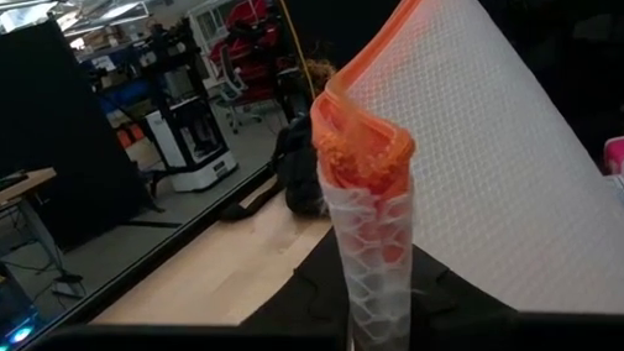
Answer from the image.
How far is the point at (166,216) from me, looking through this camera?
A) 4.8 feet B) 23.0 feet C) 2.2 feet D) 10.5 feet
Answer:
D
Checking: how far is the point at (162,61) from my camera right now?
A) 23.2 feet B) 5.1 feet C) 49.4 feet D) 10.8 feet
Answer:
D
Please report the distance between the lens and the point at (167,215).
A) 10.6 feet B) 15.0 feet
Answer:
A
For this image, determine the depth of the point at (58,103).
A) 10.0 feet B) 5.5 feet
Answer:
A
